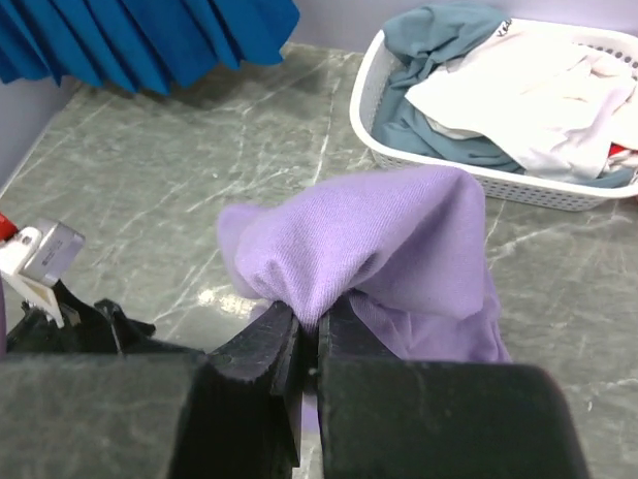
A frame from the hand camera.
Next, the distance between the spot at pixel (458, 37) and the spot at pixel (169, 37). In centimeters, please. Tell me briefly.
About 38.0 centimeters, straight-line.
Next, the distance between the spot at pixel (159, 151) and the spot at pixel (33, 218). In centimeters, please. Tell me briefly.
About 20.9 centimeters, straight-line.
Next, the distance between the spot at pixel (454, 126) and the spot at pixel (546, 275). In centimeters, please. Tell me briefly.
About 20.6 centimeters, straight-line.
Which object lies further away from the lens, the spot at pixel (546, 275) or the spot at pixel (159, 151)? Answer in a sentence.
That would be the spot at pixel (159, 151).
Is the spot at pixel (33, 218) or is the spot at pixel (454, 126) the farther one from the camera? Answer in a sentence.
The more distant is the spot at pixel (33, 218).
